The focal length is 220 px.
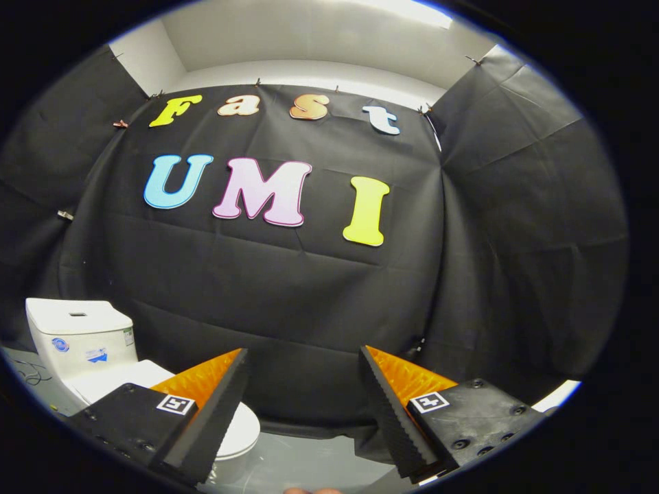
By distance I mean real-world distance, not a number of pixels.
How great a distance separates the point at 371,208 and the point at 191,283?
2.531 ft

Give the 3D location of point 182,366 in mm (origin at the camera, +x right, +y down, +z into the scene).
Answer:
(-553, 529, 607)

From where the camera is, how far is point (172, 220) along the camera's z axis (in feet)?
2.423

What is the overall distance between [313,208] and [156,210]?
66.9 centimetres

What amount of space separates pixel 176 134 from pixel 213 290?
97.0 centimetres

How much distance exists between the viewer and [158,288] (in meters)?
0.666

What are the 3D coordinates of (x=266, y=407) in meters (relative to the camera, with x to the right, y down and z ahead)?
(-0.219, 0.706, 0.622)

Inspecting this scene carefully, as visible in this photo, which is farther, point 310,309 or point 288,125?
point 288,125

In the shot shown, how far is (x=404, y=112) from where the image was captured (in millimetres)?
1107

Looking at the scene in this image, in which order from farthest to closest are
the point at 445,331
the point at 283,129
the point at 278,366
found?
the point at 283,129 → the point at 445,331 → the point at 278,366

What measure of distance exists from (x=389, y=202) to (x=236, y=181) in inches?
25.39

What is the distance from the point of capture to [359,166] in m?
0.939

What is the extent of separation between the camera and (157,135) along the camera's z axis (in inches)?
32.60

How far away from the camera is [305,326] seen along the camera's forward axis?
0.733 meters

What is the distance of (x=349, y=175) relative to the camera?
918 millimetres

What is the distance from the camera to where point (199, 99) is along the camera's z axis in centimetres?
92.6

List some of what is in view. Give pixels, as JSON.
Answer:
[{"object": "pale floor", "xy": [307, 466]}, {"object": "white tank", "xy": [77, 336]}]
